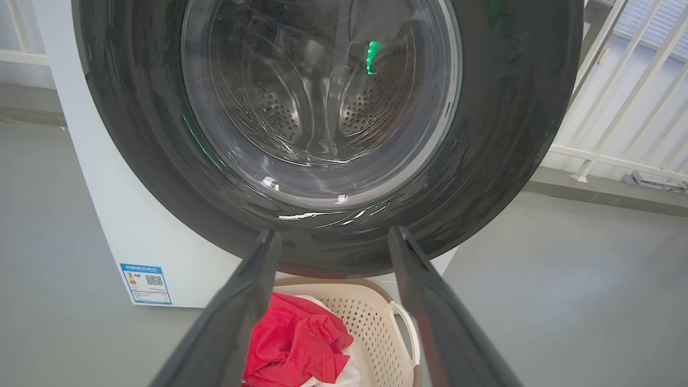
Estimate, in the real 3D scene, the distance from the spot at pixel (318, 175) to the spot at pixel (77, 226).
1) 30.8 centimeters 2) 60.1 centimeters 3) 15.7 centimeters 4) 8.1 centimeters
2) 60.1 centimeters
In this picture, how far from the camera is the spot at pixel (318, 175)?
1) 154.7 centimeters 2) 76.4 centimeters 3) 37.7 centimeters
3) 37.7 centimeters
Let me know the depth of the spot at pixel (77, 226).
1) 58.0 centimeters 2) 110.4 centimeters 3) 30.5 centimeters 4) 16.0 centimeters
1) 58.0 centimeters
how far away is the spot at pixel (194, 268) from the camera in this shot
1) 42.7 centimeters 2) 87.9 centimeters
1) 42.7 centimeters
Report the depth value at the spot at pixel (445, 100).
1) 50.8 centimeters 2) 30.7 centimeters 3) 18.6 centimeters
2) 30.7 centimeters
